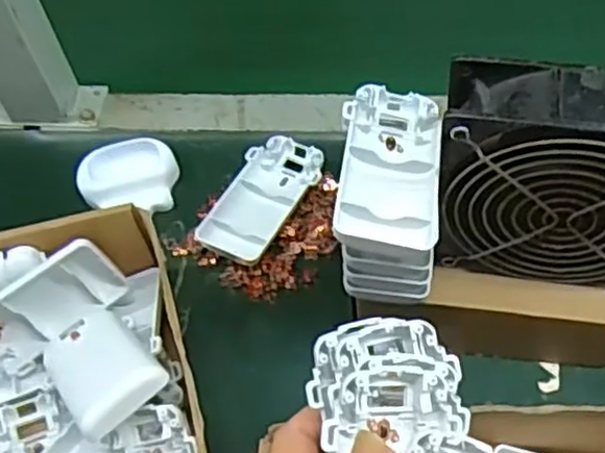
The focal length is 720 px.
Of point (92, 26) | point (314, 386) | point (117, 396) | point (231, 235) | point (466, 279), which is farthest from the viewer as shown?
point (92, 26)

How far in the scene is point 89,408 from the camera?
0.340 metres

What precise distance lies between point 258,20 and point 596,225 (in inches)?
24.23

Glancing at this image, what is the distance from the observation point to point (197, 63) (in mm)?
852

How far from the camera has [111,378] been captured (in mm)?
353

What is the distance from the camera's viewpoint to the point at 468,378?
401mm

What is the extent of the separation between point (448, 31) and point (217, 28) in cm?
27.9

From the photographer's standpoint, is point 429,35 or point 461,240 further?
point 429,35

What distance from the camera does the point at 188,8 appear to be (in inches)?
32.54

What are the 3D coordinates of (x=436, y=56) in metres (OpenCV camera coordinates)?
(0.169, -0.214, 0.888)

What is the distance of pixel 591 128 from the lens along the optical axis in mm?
282

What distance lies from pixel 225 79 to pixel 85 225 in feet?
1.616

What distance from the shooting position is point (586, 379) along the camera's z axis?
397mm

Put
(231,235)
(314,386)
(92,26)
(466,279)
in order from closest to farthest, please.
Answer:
(314,386)
(466,279)
(231,235)
(92,26)

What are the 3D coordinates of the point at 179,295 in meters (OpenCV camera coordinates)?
(-0.073, 0.042, 0.448)

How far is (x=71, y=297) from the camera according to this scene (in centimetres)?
41.5

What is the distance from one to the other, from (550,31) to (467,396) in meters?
0.596

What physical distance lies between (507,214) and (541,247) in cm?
3.3

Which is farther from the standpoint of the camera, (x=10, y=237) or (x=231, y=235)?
(x=231, y=235)

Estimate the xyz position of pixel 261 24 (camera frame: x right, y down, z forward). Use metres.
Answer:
(-0.046, -0.239, 0.861)

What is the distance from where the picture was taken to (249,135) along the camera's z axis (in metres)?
0.519

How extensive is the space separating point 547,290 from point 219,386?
19.0 centimetres
